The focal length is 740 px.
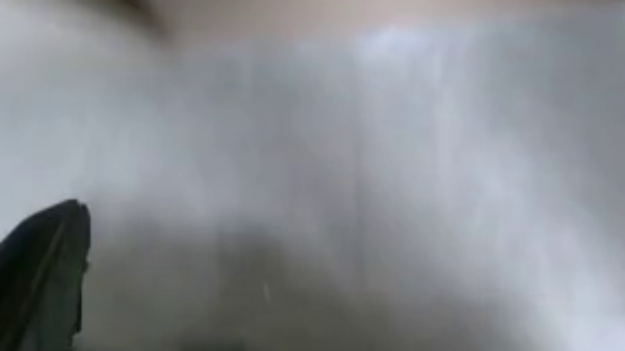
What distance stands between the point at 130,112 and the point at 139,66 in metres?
0.05

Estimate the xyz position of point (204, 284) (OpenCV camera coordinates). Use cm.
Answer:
(-11.0, 11.1, 75.2)

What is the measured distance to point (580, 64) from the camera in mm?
683

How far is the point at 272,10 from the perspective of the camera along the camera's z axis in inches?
22.88

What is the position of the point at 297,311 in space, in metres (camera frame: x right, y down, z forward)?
(-0.015, 0.135, 0.730)

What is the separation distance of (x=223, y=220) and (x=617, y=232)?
0.38 meters

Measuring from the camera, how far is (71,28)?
52.0cm

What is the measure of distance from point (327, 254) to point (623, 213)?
27.6 cm

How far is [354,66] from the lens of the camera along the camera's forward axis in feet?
2.38

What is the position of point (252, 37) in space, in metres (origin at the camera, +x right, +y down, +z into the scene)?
(-0.047, -0.108, 0.600)

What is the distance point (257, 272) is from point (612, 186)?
345mm

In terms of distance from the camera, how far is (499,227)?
69.0 centimetres

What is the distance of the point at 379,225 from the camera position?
0.71 m

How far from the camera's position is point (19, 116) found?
798 mm

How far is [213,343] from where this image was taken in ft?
2.46

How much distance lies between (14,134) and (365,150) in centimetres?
37.7

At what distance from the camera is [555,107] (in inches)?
26.99

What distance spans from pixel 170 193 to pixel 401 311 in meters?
0.26
